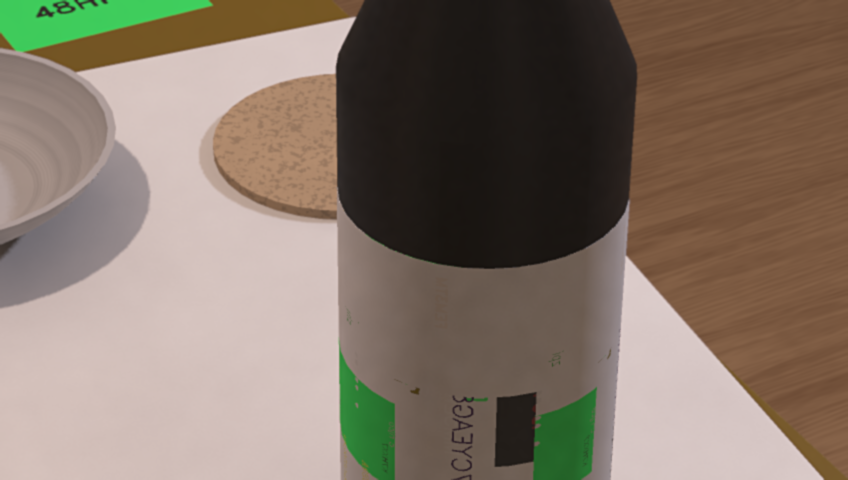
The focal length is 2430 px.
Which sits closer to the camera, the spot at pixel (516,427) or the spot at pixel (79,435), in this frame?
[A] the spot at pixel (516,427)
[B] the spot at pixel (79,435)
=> [A]
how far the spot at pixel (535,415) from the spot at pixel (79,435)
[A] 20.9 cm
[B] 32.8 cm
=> [A]
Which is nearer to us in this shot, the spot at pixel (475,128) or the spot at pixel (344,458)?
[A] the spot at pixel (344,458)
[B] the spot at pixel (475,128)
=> [B]
